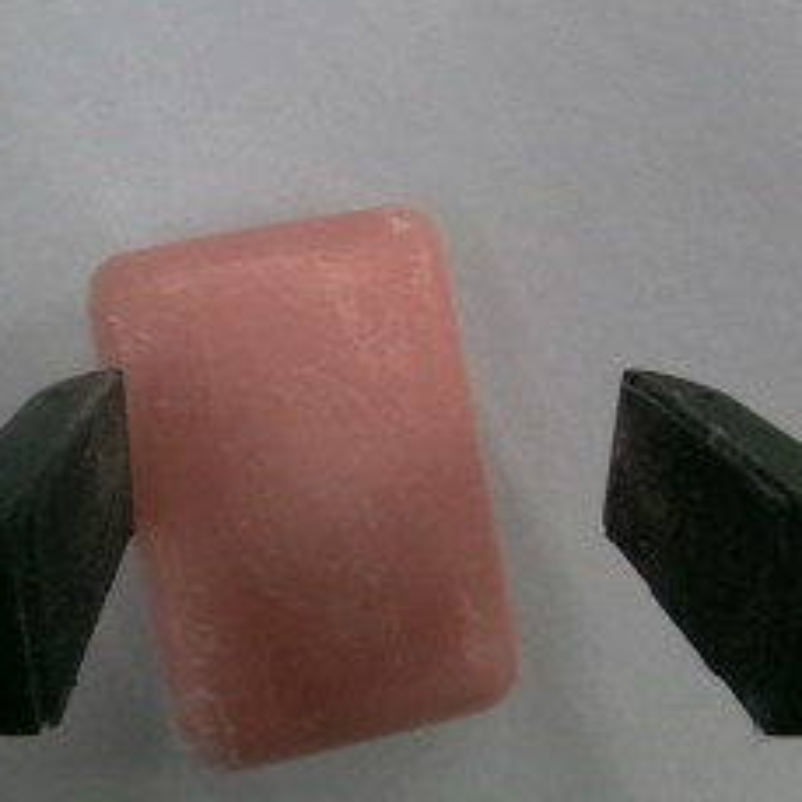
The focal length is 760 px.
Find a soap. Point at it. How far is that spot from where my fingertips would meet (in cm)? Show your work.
Where the fingertips would meet: at (370, 425), depth ~ 11.2 cm
Soap: at (278, 327), depth ~ 10.4 cm
Forward = object depth - fingertip depth = 10.4 - 11.2 = -0.8 cm
Right of the fingertips ~ -1.3 cm
Down from the fingertips ~ -1.4 cm
Straight-line distance = sqrt(forward**2 + right**2 + down**2) = sqrt((-0.8)**2 + (-1.3)**2 + (-1.4)**2) = 2.1 cm
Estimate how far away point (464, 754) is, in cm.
13.3
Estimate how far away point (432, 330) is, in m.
0.106
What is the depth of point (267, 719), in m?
0.104
